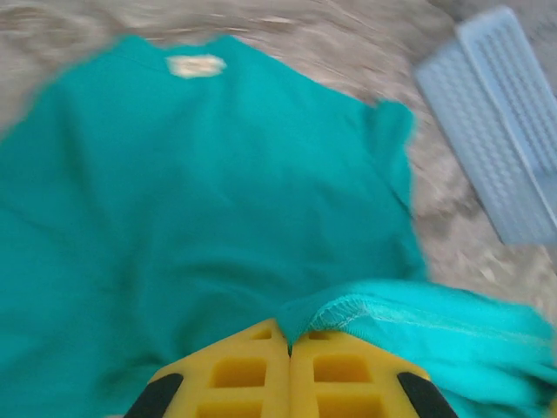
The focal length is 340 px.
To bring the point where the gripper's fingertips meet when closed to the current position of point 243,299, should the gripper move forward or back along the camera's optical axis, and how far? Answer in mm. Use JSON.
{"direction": "forward", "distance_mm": 157}

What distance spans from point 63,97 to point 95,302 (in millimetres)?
137

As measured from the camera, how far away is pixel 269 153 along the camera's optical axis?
0.316 m

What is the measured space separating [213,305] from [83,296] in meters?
0.081

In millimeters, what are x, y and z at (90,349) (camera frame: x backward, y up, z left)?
(-199, -82, 113)

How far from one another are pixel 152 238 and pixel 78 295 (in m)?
0.055

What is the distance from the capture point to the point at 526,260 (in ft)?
1.870

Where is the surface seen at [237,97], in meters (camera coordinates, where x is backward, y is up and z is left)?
(-0.312, 0.103, 0.042)

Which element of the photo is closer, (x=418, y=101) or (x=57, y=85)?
(x=57, y=85)

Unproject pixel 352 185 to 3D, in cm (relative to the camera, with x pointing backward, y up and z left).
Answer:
(-36.9, 2.5, -7.5)

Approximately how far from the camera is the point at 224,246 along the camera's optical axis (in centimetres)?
26.1

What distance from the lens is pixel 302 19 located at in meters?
0.399

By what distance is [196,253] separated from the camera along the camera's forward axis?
246 millimetres

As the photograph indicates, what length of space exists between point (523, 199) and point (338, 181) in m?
0.304

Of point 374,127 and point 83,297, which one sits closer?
point 83,297

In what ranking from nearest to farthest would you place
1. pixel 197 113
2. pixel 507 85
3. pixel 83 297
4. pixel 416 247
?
pixel 83 297
pixel 197 113
pixel 416 247
pixel 507 85

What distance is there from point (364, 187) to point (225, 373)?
1.082 feet

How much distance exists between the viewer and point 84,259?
0.697 ft

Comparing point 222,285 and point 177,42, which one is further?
point 177,42

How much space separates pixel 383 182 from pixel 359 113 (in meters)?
0.087

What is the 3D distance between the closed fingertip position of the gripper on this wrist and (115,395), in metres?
0.160

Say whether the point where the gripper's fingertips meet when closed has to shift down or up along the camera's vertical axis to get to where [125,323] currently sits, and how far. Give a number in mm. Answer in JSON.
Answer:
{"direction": "down", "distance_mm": 36}

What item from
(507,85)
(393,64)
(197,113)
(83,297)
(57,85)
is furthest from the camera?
(507,85)

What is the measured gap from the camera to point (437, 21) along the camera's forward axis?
60.1 centimetres

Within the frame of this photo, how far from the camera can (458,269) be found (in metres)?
0.453

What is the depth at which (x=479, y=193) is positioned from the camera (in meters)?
0.519

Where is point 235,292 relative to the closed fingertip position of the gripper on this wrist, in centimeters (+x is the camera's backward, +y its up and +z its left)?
(-15.7, -2.5, 3.6)
